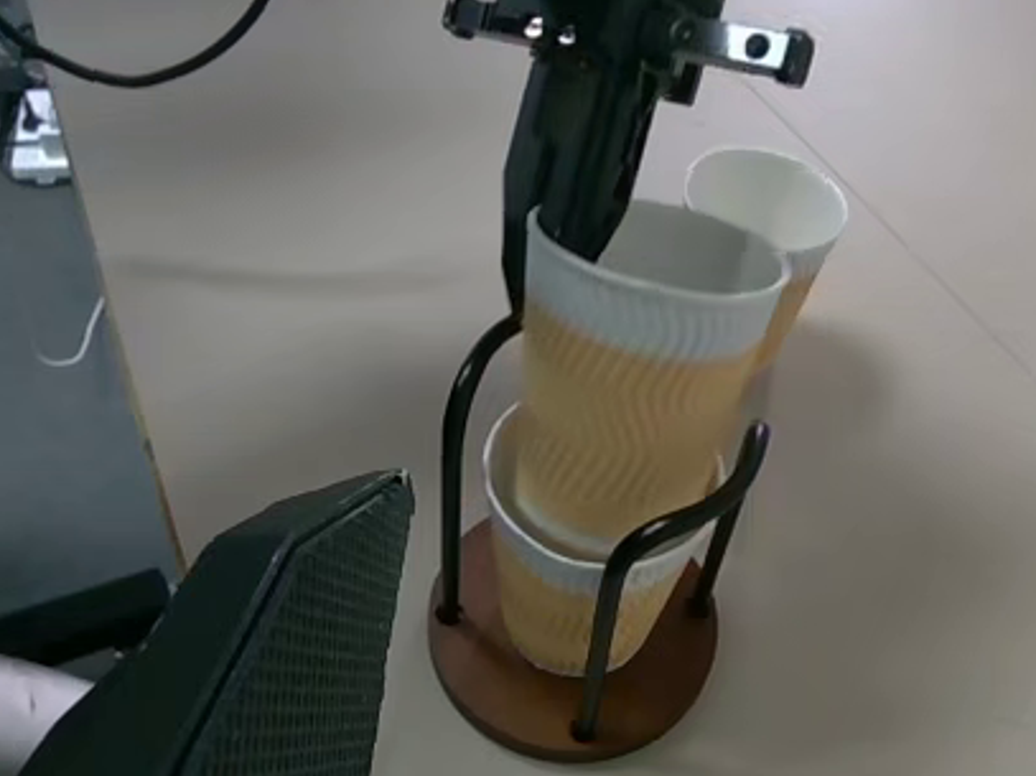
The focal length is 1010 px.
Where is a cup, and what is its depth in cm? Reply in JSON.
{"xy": [640, 337], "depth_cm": 23.8}
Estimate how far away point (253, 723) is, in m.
0.066
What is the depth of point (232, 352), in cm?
42.4
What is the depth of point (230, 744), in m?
0.063
